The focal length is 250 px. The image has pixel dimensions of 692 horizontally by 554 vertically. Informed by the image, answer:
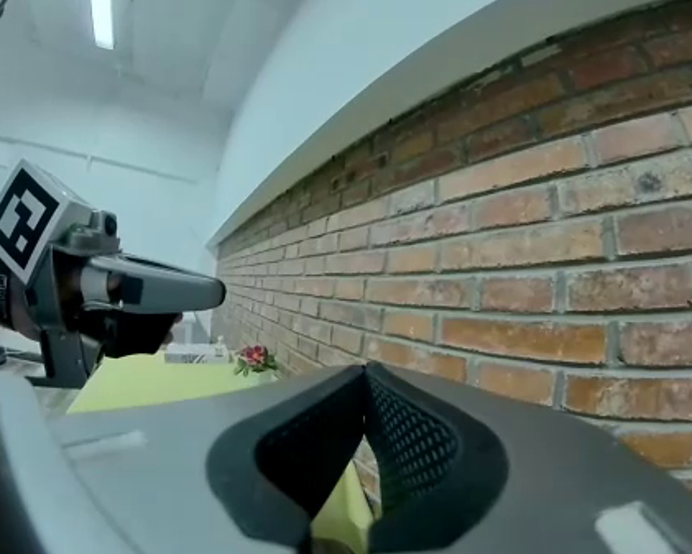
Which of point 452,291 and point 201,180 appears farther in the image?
point 201,180

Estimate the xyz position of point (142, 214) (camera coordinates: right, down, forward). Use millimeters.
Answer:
(-2195, -600, 2230)

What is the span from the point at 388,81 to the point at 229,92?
2.96 metres

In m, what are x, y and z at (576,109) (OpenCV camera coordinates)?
(0.302, -0.214, 0.202)

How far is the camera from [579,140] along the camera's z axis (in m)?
0.21

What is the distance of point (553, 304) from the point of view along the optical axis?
0.24 m

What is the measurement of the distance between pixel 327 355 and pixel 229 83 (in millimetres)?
2977

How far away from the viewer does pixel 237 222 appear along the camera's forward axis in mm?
1445

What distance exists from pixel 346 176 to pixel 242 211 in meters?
0.77

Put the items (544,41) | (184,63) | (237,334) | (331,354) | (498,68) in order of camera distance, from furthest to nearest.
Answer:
(184,63), (237,334), (331,354), (498,68), (544,41)

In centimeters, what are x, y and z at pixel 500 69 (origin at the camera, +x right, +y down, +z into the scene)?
(25.5, -34.3, 28.3)

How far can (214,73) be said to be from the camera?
194.3cm

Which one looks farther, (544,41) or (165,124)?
(165,124)

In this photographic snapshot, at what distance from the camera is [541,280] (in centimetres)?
25.7

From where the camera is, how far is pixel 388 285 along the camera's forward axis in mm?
478

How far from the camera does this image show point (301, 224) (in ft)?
2.75

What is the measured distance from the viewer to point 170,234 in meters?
2.40

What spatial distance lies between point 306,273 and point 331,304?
0.568 ft

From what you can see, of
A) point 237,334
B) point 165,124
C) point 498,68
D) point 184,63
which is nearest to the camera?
point 498,68

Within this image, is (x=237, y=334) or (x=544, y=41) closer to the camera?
(x=544, y=41)

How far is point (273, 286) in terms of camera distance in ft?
3.27

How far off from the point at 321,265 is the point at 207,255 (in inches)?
95.24

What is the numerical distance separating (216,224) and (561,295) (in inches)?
81.38
